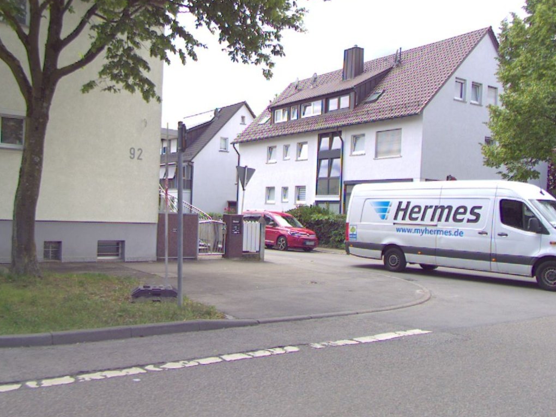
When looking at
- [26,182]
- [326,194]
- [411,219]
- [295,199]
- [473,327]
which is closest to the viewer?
[473,327]

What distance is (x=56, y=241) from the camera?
12965 millimetres

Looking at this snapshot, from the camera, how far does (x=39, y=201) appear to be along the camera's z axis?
12531 mm

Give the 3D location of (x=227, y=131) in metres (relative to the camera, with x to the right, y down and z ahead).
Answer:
(-4.72, -6.82, 49.20)

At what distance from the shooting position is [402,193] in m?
16.5

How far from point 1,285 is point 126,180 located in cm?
614

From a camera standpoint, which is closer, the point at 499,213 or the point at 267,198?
the point at 499,213

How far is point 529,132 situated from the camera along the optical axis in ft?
70.8

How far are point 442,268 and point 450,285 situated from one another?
4.02 metres

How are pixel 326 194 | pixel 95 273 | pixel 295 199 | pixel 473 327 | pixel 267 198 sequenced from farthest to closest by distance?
pixel 267 198 > pixel 295 199 > pixel 326 194 > pixel 95 273 > pixel 473 327

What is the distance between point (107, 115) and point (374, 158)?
19667mm

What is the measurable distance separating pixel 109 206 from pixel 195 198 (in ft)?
111

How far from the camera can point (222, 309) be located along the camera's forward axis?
799 centimetres

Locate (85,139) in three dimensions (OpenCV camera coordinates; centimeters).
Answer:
(-491, -171, 1322)

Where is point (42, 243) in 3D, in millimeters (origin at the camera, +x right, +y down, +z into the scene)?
(-5929, 838, 12840)

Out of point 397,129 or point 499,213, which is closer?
point 499,213

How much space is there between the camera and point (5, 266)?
1086 cm

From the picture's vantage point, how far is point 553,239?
528 inches

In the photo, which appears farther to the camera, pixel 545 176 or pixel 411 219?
pixel 545 176

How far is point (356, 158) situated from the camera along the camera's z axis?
3172 centimetres

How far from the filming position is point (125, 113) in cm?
1393

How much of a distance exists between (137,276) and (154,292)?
2.25 meters

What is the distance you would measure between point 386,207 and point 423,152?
12929mm
